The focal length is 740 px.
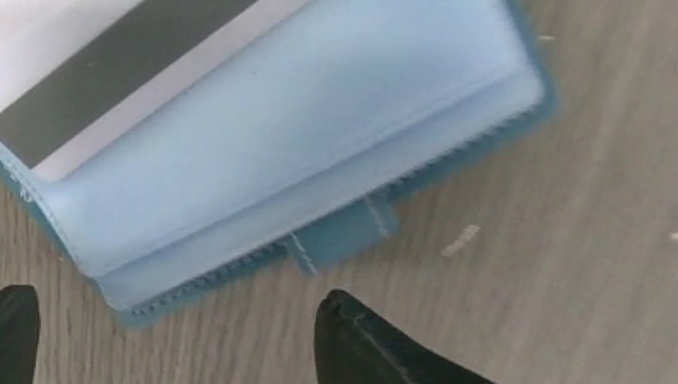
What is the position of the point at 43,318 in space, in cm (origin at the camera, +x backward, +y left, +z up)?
(-16.4, 6.9, -3.0)

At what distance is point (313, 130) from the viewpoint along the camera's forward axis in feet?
0.467

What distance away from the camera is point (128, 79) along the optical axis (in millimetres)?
129

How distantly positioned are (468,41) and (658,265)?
83mm

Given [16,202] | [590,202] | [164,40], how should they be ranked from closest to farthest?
[164,40] < [16,202] < [590,202]

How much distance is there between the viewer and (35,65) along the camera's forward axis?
0.404ft

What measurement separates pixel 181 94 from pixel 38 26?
2.8cm

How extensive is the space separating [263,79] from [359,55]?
0.018 meters

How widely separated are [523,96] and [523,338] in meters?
0.073

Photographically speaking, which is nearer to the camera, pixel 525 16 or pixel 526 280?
pixel 525 16

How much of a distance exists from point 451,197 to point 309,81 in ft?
0.160

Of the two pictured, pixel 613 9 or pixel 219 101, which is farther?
pixel 613 9

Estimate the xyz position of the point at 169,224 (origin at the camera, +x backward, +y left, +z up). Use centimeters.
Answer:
(-14.4, 3.4, -0.6)

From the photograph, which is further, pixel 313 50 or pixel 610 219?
pixel 610 219

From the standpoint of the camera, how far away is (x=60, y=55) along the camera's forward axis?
123 millimetres

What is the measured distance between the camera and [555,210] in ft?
0.580

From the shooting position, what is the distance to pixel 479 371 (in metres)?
0.196

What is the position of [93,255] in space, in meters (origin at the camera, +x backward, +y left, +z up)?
(-0.144, 0.050, -0.013)

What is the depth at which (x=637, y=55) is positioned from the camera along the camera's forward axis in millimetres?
162

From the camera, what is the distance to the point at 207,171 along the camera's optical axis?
14.1 centimetres

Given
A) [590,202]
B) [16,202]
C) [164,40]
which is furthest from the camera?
[590,202]

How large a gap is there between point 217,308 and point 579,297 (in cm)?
8.7

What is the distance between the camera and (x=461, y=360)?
194 mm
